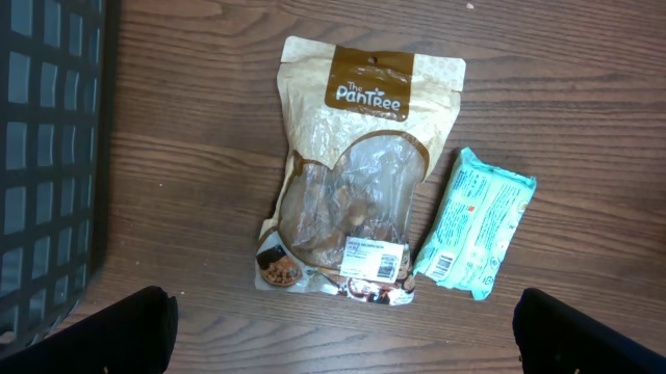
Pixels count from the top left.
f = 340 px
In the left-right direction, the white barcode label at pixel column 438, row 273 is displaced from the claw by nine centimetres right.
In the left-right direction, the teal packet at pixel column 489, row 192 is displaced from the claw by thirteen centimetres right.
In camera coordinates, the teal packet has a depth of twenty-nine centimetres.
